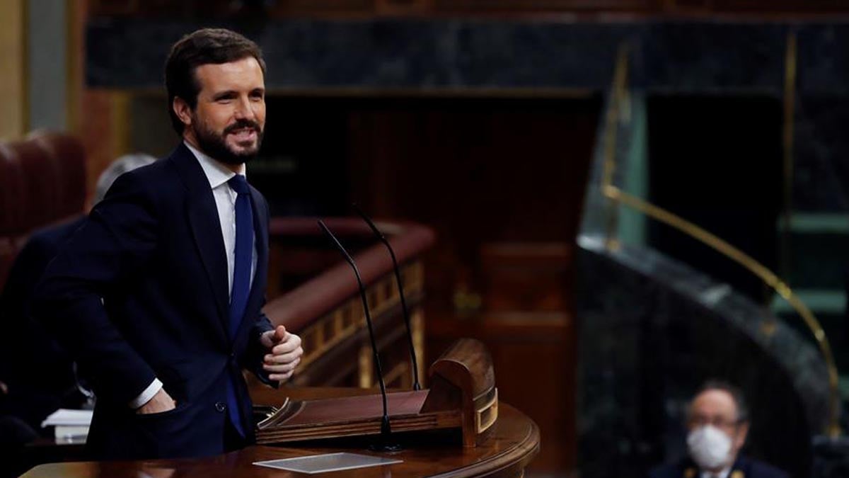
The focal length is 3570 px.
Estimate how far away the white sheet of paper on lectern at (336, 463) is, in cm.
598.0
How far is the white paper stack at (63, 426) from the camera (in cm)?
885.9
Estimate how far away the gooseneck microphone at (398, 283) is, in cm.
654.7
